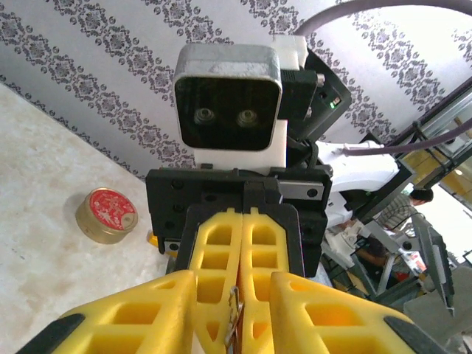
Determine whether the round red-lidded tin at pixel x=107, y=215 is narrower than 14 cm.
yep
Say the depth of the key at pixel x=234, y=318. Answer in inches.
~4.1 in
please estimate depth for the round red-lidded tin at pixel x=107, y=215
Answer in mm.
~494 mm
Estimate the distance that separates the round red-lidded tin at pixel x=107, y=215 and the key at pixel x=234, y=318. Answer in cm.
~44.4 cm
